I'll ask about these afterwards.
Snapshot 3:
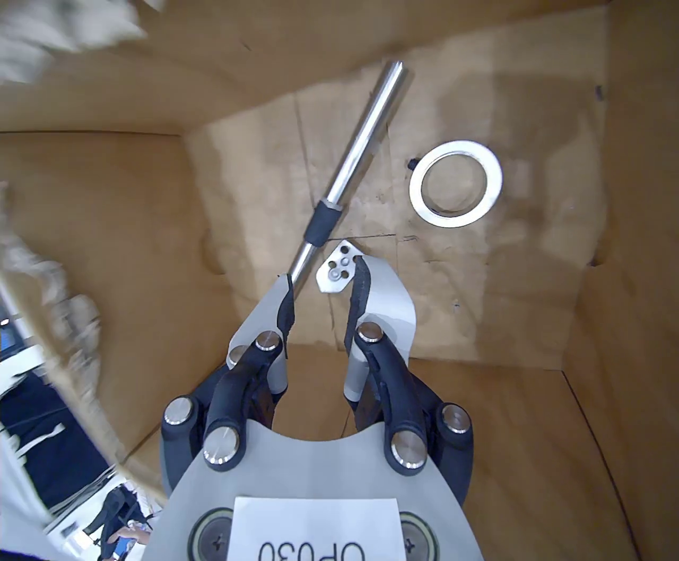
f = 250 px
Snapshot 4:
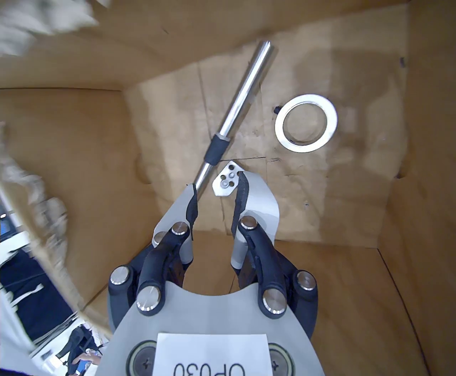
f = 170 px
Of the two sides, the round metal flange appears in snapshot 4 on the right.
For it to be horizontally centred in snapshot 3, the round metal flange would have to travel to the left.
